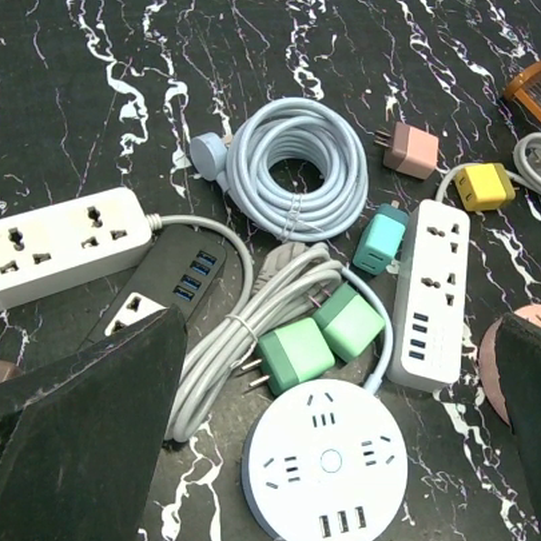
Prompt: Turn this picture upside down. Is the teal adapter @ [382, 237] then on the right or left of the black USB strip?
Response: Left

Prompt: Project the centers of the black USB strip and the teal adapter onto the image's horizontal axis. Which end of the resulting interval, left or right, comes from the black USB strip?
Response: Left

